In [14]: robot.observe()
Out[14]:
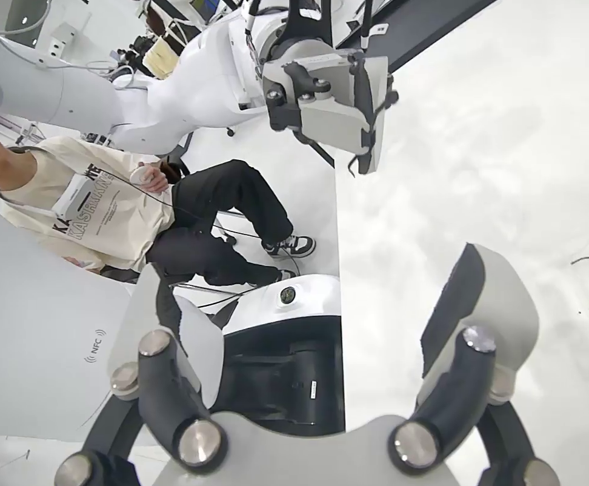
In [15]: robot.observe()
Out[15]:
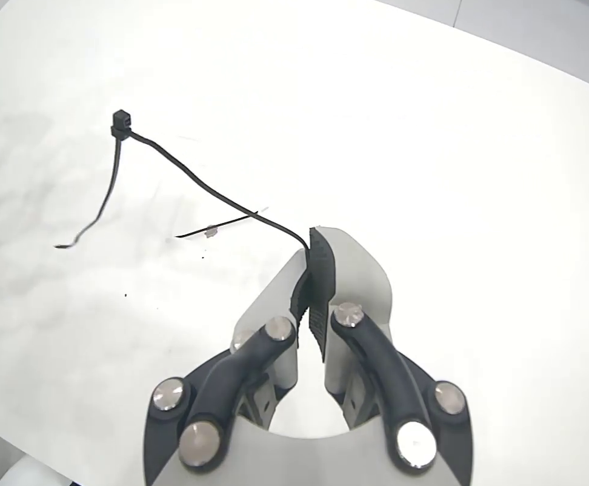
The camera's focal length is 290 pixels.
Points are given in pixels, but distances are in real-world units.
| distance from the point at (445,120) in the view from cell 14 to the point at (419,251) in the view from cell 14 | 17.4cm |
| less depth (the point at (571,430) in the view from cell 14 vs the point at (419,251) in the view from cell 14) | the point at (571,430) in the view from cell 14 |
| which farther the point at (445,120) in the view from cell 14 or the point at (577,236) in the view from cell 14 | the point at (445,120) in the view from cell 14 |
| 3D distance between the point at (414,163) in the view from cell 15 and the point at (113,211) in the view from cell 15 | 31.1cm |
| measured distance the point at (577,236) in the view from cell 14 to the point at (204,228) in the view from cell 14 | 99.7cm |
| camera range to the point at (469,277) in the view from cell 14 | 8.3cm |
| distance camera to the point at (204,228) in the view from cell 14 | 104.0cm |
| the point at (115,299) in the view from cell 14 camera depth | 40.2cm |
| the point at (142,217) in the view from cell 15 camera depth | 29.3cm |
